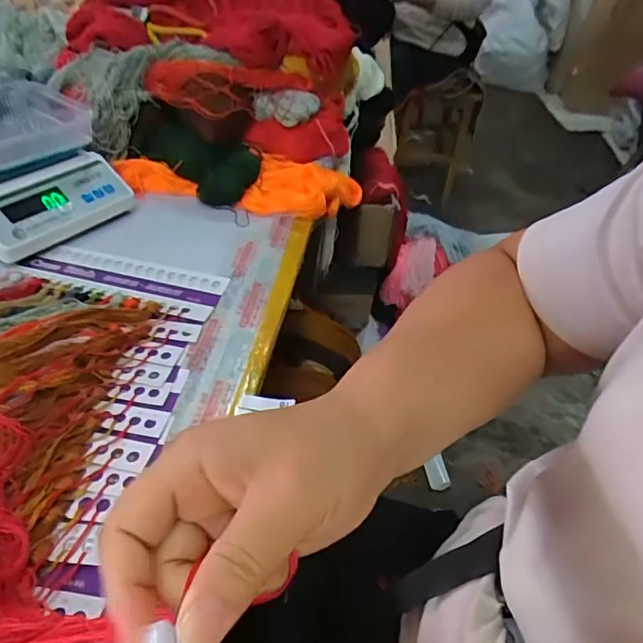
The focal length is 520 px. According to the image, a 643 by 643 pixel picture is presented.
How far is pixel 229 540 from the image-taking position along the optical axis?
6.62 inches

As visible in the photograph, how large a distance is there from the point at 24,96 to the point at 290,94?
37.4 centimetres

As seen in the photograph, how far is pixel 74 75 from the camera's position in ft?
2.288

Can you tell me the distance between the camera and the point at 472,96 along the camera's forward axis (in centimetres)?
183.1

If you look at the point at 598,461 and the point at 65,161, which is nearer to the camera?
the point at 598,461

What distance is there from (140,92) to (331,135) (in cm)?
27.0

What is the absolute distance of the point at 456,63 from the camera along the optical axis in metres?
1.747

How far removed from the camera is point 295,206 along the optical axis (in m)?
0.694

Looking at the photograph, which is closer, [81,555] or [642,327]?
[642,327]

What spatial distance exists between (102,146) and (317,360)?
474mm

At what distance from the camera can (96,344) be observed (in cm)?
45.3

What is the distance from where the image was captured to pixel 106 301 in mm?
521

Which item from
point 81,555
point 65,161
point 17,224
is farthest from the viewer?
point 65,161

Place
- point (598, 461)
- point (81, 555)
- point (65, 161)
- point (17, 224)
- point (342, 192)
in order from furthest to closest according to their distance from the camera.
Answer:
point (342, 192), point (65, 161), point (17, 224), point (81, 555), point (598, 461)

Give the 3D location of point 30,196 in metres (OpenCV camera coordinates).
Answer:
(-0.345, -0.149, 0.587)

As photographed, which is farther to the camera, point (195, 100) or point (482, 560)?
point (195, 100)

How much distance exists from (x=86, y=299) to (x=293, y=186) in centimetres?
32.5

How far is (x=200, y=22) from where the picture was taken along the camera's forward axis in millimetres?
743

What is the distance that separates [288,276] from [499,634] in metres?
0.406

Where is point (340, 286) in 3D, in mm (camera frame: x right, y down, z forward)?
(45, -89, 1366)

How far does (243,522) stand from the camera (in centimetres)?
17.1

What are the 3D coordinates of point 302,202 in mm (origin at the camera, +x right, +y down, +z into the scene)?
(-27, -156, 691)

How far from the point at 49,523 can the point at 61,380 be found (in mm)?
120
